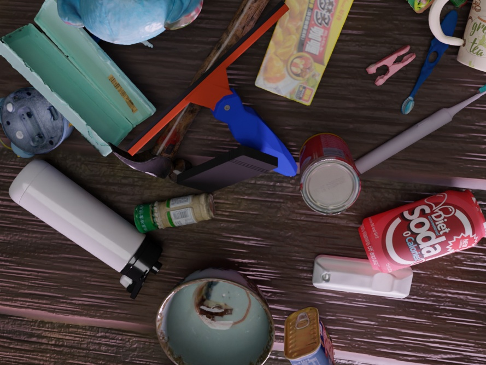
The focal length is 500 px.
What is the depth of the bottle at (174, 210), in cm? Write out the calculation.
Opposite edges: (133, 220), (214, 205)
Real size across the view ≈ 11.4 cm
Size in the image = √((214 − 133)² + (220 − 205)²) = 82 px
Distance = focal length × real size / size in the image = 500 × 11.4 / 82 = 69.5 cm
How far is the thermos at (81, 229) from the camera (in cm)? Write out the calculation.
Opposite edges: (25, 166), (155, 273)
Real size across the view ≈ 23.9 cm
Size in the image = √((155 − 25)² + (273 − 166)²) = 168 px
Distance = focal length × real size / size in the image = 500 × 23.9 / 168 = 71.1 cm
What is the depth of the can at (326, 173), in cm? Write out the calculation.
Opposite edges: (329, 133), (329, 214)
Real size across the view ≈ 9.8 cm
Size in the image = 214 − 133 = 81 px
Distance = focal length × real size / size in the image = 500 × 9.8 / 81 = 60.5 cm
